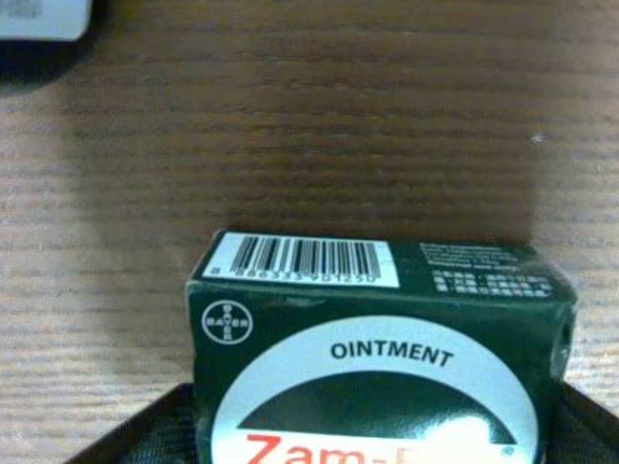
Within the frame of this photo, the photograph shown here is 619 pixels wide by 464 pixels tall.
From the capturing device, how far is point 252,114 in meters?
0.089

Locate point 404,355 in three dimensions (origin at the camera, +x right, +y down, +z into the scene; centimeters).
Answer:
(1.4, 1.9, 7.1)

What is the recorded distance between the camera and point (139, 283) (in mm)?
102

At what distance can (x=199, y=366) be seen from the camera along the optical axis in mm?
74

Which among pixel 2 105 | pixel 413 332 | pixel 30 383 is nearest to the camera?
pixel 413 332

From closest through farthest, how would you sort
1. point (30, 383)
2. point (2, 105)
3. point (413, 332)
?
point (413, 332) → point (2, 105) → point (30, 383)

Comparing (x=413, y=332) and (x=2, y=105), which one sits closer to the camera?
(x=413, y=332)

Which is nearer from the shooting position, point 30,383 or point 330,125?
point 330,125

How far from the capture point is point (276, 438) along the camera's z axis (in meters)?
0.076

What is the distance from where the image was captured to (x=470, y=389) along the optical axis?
0.072 metres

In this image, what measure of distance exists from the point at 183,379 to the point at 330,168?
0.190 feet

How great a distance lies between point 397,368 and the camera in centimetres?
7.2

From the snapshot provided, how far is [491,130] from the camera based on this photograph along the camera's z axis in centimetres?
8.7

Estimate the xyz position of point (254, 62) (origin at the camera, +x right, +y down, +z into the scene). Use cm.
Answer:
(-0.9, -3.0, 8.6)

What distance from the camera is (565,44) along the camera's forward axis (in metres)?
0.081

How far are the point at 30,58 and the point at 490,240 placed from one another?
0.298ft

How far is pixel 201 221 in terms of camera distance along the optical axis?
0.317 feet

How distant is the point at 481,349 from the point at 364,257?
25mm

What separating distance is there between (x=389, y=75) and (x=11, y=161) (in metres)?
0.072

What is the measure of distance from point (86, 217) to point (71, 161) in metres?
0.011

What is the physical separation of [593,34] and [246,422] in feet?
0.292

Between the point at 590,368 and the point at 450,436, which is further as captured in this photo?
the point at 590,368

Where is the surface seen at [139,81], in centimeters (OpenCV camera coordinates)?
(-3.0, -2.7, 8.8)
